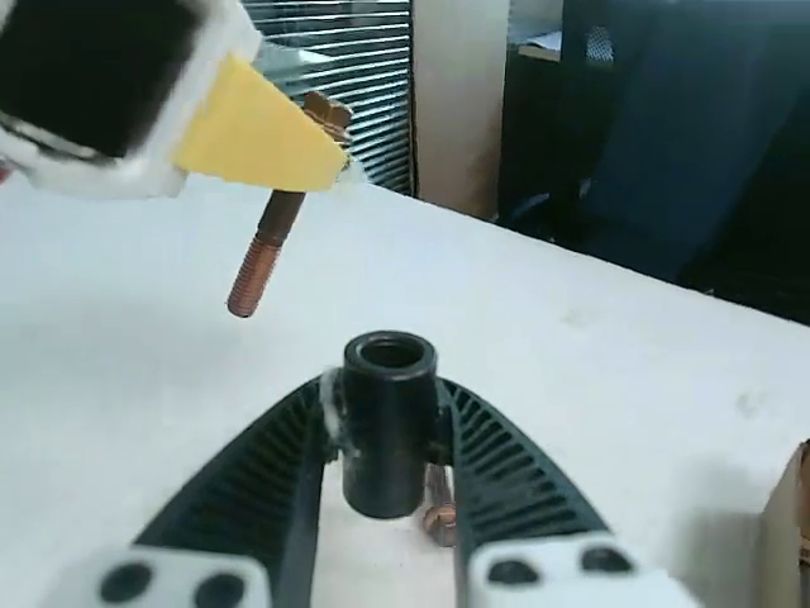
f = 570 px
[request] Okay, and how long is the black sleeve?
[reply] 4.1 centimeters.
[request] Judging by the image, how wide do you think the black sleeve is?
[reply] 2.4 centimeters.
